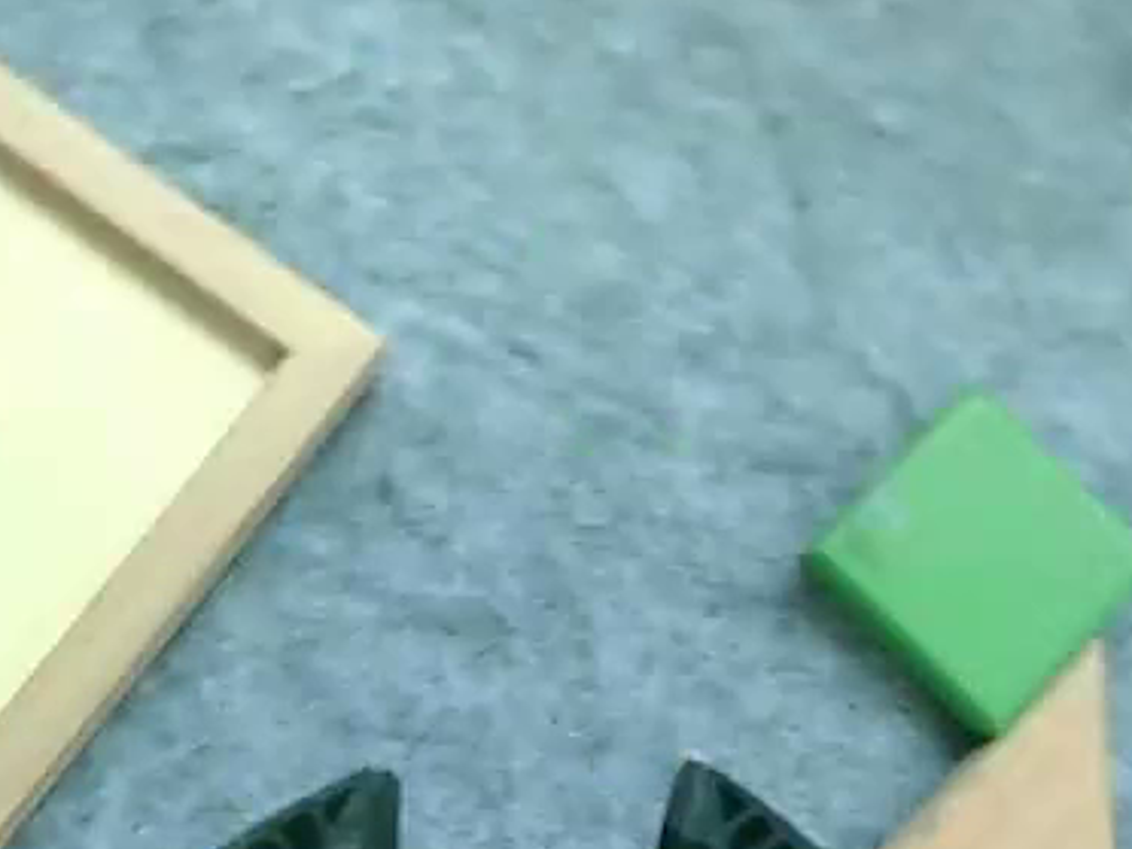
If you pull the green square toward the centre of the photo, on which side of it are you, right or left?
=> Left
To look directly at the green square, should a person sharing the camera's viewpoint turn left or right?
=> Right
Was the camera aimed too far left to have the tan triangle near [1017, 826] centred?
=> Yes
